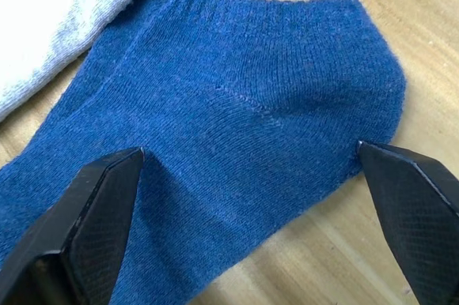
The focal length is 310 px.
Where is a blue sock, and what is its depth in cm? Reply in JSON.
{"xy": [234, 147], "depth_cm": 10.1}
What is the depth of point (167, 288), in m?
0.098
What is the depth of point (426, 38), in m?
0.114
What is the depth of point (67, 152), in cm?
10.9
